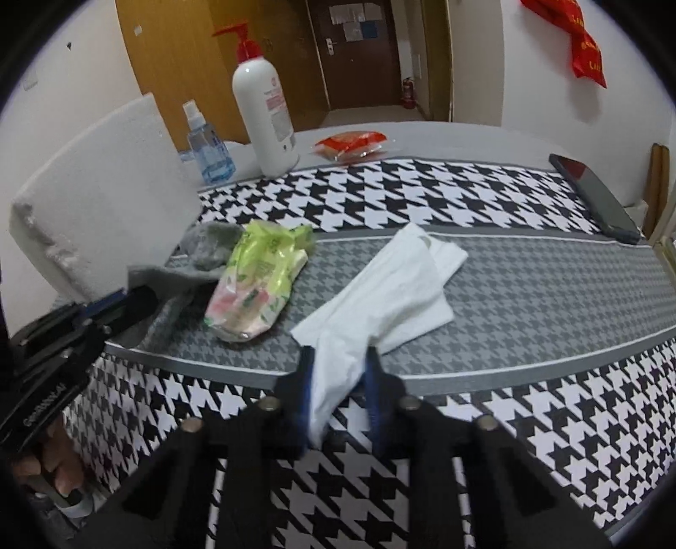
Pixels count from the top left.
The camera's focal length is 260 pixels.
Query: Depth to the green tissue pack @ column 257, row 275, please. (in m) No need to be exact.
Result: About 0.15 m from the camera.
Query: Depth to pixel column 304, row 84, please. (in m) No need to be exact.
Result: About 2.00 m from the camera.
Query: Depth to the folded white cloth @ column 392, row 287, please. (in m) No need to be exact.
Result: About 0.14 m from the camera.
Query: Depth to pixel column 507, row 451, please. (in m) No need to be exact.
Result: About 0.05 m from the camera.
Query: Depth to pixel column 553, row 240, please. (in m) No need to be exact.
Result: About 0.16 m from the camera.
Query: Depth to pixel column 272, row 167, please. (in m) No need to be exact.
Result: About 0.27 m from the camera.
